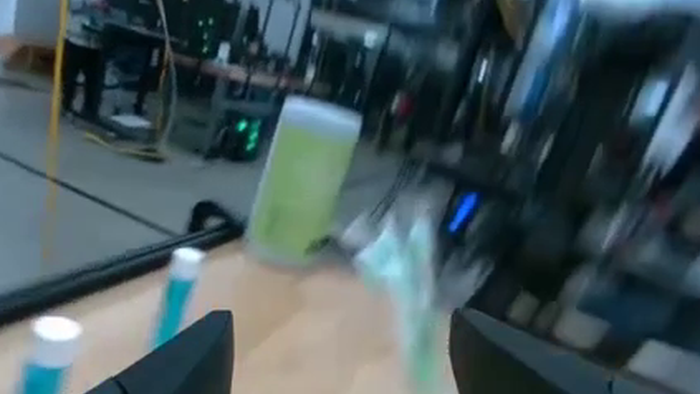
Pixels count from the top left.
1. How far does the surface at (28, 207) lie from the point of view of this shot?
~267 cm
2. Give me the range from the camera to the surface at (295, 105).
~70 cm
3. How far is the surface at (210, 67) from me, looking through this camera?
~502 cm
4. Taking 820 cm as the threshold, is the surface at (320, 86) beyond it from the camera? (yes/no)
No
5. So how far away from us is the surface at (136, 240) in this picture?
~273 cm
